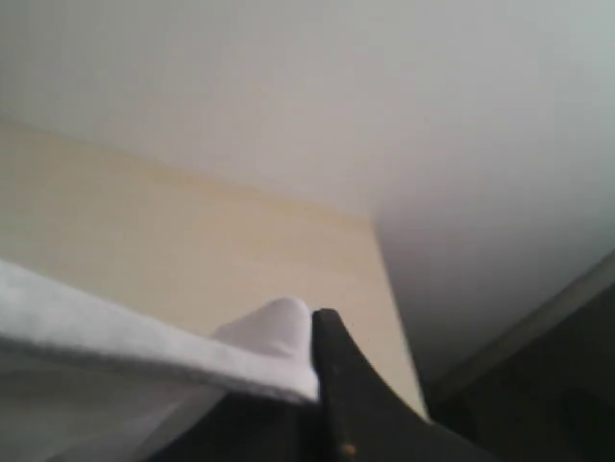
Quick one: depth of the spot at (413,168)?
Options: 38.9 centimetres | 159.6 centimetres | 78.8 centimetres
78.8 centimetres
Quick one: depth of the spot at (401,310)?
Options: 168.9 centimetres | 110.5 centimetres | 72.3 centimetres | 258.1 centimetres
110.5 centimetres
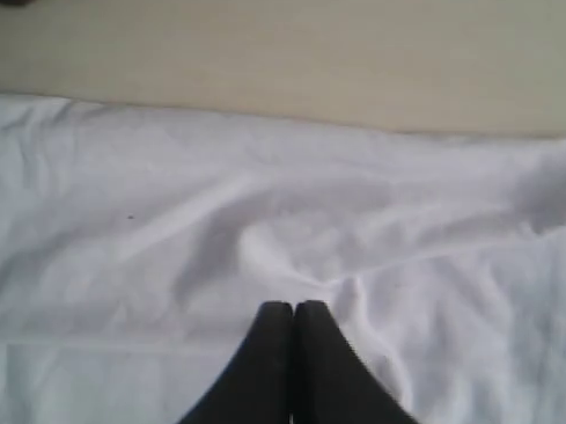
Quick one: depth of the spot at (360,393)?
Options: 1.5 centimetres | 8.3 centimetres | 2.7 centimetres | 4.7 centimetres
8.3 centimetres
Quick one: depth of the spot at (79,316)?
Options: 17.3 centimetres | 9.7 centimetres | 5.4 centimetres | 30.9 centimetres
30.9 centimetres
